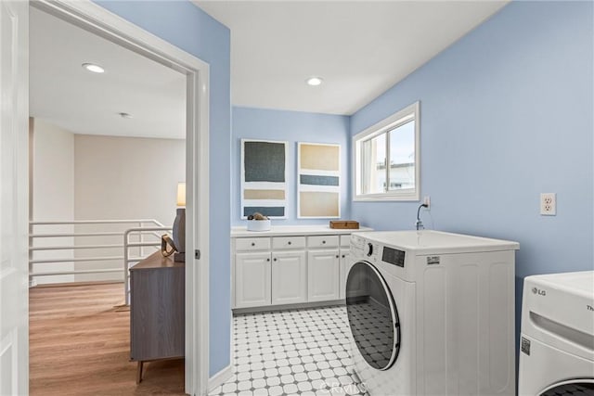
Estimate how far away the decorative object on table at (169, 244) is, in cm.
211.3
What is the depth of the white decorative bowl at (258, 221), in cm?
305.9
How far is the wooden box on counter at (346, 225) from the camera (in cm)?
332.8
